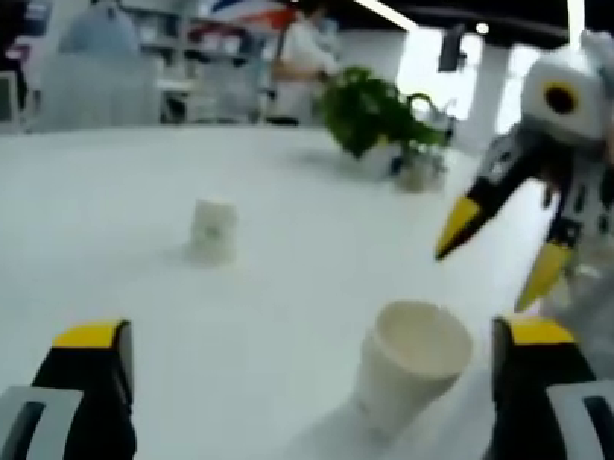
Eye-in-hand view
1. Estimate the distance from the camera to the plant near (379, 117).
I'd say 787 millimeters.
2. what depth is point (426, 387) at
Looks like 171 millimeters.
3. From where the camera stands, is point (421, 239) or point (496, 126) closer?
Point (421, 239) is closer.
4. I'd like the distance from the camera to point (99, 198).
That's 478 millimeters.
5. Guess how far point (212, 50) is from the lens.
The camera is 4506 millimeters from point (212, 50).
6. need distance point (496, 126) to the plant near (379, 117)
About 4695 millimeters.
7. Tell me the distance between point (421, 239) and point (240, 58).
They're about 5100 millimeters apart.
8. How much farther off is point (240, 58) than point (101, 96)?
Approximately 3789 millimeters.
